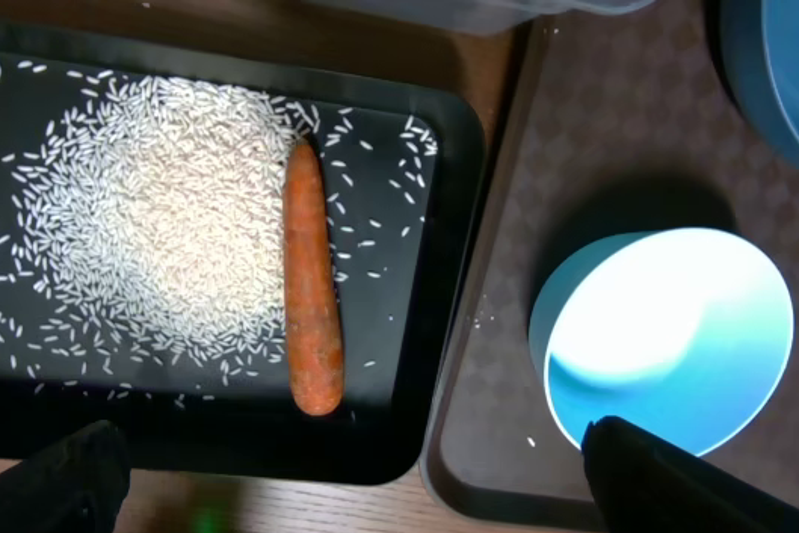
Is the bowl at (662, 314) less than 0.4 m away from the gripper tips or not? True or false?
true
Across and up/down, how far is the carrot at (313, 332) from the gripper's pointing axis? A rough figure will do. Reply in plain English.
The in-plane displacement from the gripper axis to the carrot at (313, 332) amounts to 0.02 m to the left and 0.05 m down.
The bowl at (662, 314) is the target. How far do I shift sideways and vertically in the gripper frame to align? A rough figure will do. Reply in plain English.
To center the bowl at (662, 314) on the tool axis, the gripper moves 0.17 m to the right and 0.07 m down.
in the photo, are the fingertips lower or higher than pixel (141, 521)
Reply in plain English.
The fingertips are higher in the photo.
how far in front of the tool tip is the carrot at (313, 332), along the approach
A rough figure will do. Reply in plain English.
The gripper's remaining advance to be level with the carrot at (313, 332) is 0.12 m.
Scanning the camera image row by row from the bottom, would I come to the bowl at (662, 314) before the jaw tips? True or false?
False.
